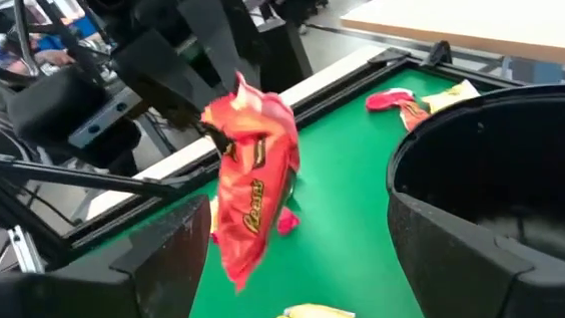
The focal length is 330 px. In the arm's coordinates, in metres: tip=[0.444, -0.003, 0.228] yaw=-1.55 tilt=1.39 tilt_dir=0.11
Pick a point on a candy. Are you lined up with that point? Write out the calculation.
Candy: pixel (251, 182)
Spot straight below the gripper: below the image
Offset right in the image ~ -0.016 m
Offset up in the image ~ 0.014 m
Image right, in the arm's axes = (cos(yaw), sin(yaw)) = (cos(-1.55), sin(-1.55)) = (0.021, -1.000)
Image up, in the arm's axes = (-sin(yaw), cos(yaw)) = (1.000, 0.021)
Move = offset right * image right + offset up * image up = -0.016 * (0.021, -1.000) + 0.014 * (1.000, 0.021) = (0.014, 0.016) m
New position = tip + move = (0.444, -0.003) + (0.014, 0.016) = (0.458, 0.013) m
Distance to move = sqrt(0.014**2 + 0.016**2) = 0.021 m
Lined up (within 0.02 m)? 0.021 >= 0.02, so no
